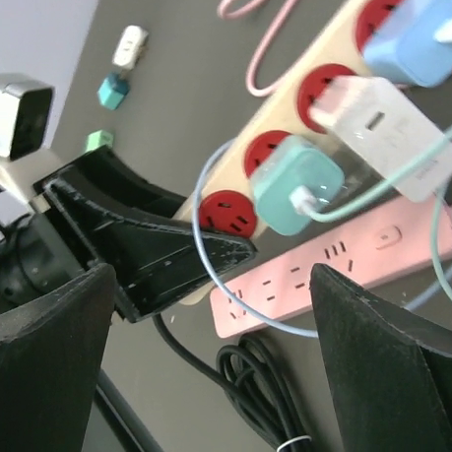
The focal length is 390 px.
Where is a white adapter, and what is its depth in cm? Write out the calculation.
Location: (131, 43)
Endpoints: (121, 68), (139, 27)
Apparent size = √((139 − 121)² + (68 − 27)²) = 45 px
Physical size ≈ 6.8 cm
Distance from the camera = focal length × physical size ÷ apparent size = 390 × 6.8 ÷ 45 = 58.9 cm
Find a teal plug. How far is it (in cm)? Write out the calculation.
Location: (297, 163)
Endpoints: (261, 218), (323, 153)
Apparent size = √((323 − 261)² + (218 − 153)²) = 90 px
Physical size ≈ 4.1 cm
Distance from the camera = focal length × physical size ÷ apparent size = 390 × 4.1 ÷ 90 = 17.8 cm
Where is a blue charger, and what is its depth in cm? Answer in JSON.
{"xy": [403, 53], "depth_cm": 15.8}
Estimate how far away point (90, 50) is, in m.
0.762
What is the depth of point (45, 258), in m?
0.236
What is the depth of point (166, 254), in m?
0.229
